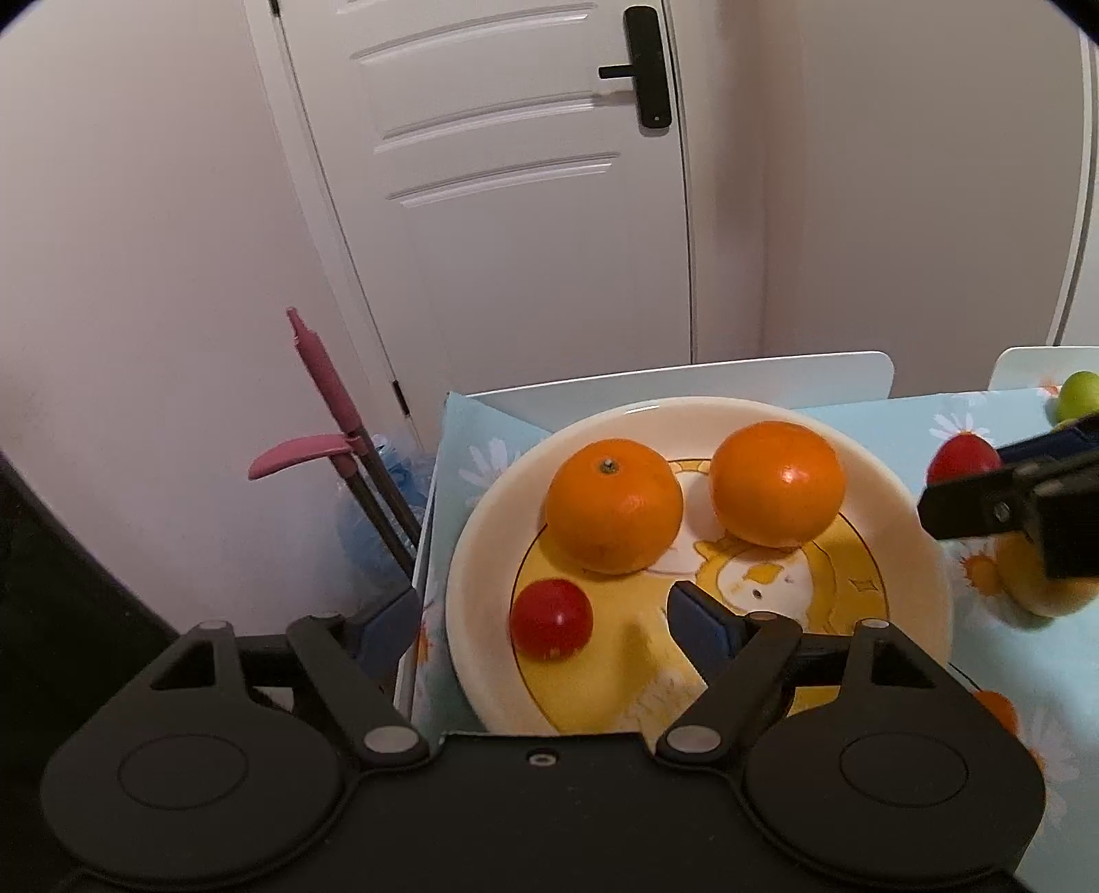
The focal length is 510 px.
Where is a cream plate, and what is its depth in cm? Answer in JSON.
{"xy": [893, 550], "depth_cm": 18.4}
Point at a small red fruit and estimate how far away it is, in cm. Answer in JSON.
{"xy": [551, 620], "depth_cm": 18.1}
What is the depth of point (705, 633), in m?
0.11
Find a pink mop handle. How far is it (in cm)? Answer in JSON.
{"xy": [323, 371], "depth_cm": 36.6}
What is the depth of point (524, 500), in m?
0.23
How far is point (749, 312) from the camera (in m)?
1.16
